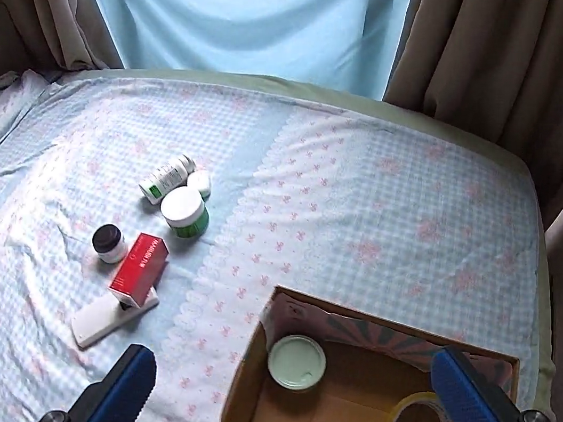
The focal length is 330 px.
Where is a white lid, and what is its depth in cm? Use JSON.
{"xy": [182, 205], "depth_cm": 49.4}
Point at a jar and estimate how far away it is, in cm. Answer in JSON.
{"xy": [108, 241], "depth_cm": 47.1}
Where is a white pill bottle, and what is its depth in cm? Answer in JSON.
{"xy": [170, 176], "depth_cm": 54.4}
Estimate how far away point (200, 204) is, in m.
0.498
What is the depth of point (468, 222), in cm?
53.0
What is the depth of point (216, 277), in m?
0.488
